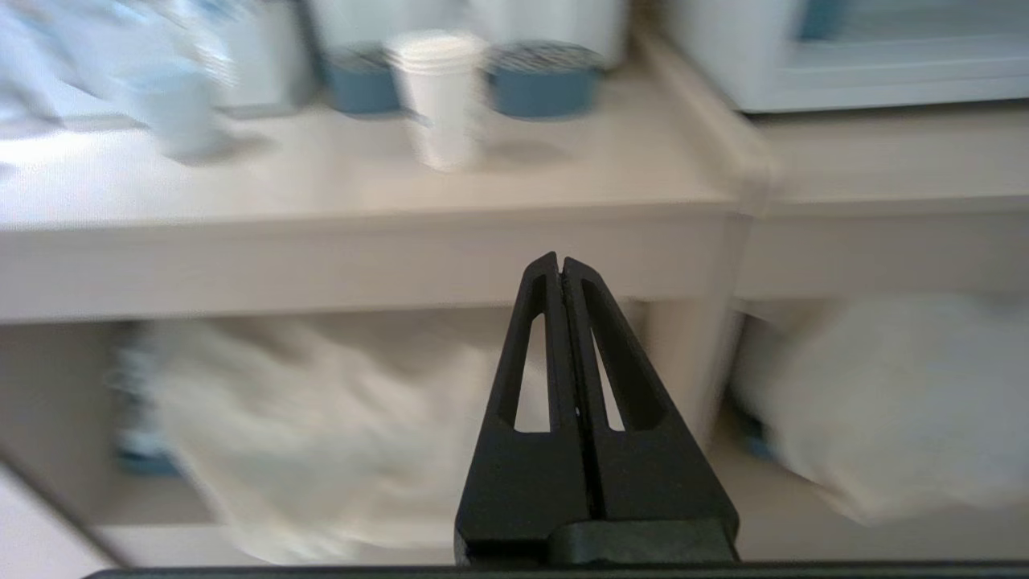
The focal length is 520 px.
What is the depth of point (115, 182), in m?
0.490
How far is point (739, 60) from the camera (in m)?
0.506
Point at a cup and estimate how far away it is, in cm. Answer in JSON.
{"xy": [437, 57], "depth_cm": 40.4}
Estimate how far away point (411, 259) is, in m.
0.445
